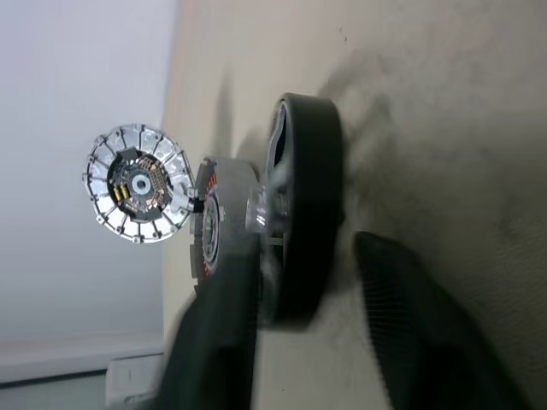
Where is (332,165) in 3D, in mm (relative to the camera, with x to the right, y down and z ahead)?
(16, -11, 90)

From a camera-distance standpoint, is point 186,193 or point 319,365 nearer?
point 319,365

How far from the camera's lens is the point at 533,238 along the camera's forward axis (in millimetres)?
64

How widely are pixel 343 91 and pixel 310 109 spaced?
0.100 feet

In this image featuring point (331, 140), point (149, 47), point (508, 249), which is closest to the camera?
point (508, 249)

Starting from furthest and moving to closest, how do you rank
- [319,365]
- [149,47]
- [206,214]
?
[149,47] → [206,214] → [319,365]

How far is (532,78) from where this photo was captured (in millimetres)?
66

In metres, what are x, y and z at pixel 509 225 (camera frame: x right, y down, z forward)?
(0.049, 0.004, 0.068)

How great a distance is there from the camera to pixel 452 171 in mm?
81

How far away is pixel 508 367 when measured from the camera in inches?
2.69

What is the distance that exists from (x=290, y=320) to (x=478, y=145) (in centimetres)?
6.8

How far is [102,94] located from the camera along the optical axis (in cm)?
70.1

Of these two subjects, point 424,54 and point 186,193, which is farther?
point 186,193

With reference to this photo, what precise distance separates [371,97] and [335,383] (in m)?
0.102

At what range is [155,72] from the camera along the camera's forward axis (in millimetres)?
690

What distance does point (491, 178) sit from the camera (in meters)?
0.073

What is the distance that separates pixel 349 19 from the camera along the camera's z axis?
4.74 inches

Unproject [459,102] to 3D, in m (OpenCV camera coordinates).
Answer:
(0.045, -0.025, 0.079)

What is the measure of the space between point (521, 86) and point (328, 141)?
44 mm

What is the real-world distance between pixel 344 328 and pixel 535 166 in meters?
0.079

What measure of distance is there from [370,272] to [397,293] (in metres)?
0.017

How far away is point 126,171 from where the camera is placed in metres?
0.260

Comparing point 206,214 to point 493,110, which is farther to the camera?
point 206,214
